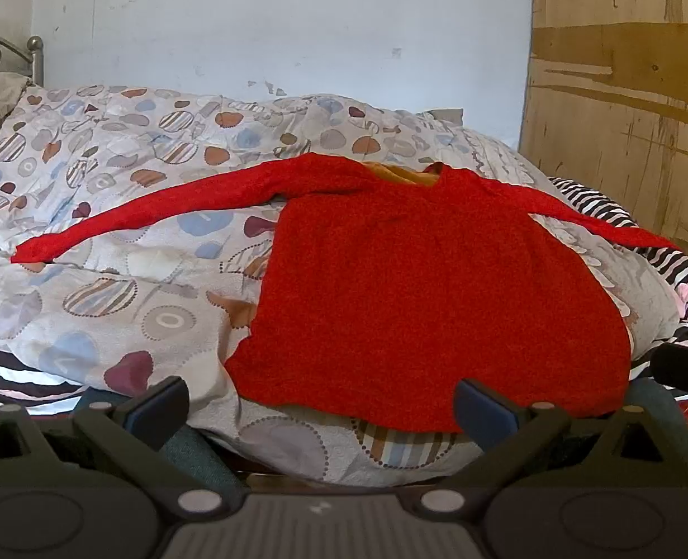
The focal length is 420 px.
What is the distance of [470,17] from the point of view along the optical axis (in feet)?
4.735

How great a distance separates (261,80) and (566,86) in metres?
1.211

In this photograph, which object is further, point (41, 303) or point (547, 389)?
point (41, 303)

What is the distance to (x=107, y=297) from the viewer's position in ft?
1.156

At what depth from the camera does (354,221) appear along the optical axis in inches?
19.27

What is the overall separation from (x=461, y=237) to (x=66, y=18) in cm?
199.2

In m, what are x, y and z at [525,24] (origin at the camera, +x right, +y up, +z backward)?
(0.811, 1.113, -1.446)

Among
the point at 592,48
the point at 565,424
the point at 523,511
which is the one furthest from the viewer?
the point at 592,48

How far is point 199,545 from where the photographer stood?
1.83 inches

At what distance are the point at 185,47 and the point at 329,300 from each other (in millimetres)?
1613

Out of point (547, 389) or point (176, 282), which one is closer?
point (547, 389)

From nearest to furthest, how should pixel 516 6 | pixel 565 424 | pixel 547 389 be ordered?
pixel 565 424
pixel 547 389
pixel 516 6

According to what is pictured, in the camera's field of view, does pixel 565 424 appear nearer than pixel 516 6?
Yes

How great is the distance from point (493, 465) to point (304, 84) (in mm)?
1724

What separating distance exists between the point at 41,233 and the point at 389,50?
1.482m

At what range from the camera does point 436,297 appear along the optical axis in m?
0.369

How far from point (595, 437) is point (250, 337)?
27.7cm

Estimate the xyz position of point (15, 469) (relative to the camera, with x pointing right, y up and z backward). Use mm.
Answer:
(-59, -35, -52)

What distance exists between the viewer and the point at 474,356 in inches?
12.15

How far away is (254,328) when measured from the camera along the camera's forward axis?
32.1cm

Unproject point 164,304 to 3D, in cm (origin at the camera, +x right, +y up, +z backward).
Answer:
(-16.1, -2.3, -34.8)

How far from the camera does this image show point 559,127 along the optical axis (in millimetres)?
1346

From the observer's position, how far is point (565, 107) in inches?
50.84
